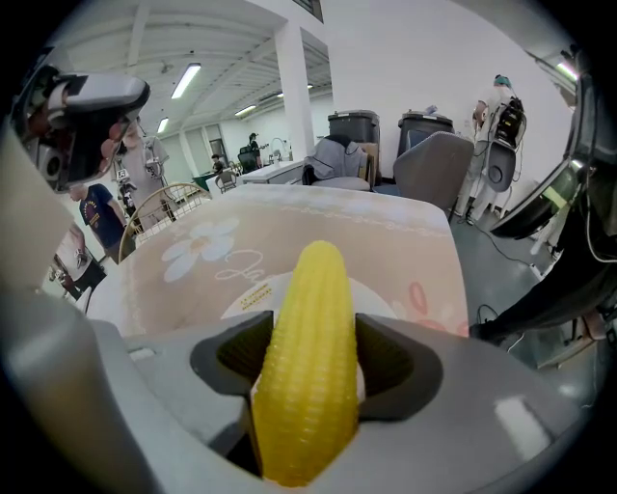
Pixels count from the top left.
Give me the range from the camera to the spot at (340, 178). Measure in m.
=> ~1.112 m.
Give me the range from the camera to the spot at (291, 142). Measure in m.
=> ~1.591 m.
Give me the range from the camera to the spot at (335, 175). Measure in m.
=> ~1.211 m.
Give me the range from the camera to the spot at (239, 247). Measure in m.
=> ~0.203 m.
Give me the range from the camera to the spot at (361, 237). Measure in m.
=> ~0.191 m.
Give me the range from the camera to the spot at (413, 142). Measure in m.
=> ~0.852 m.
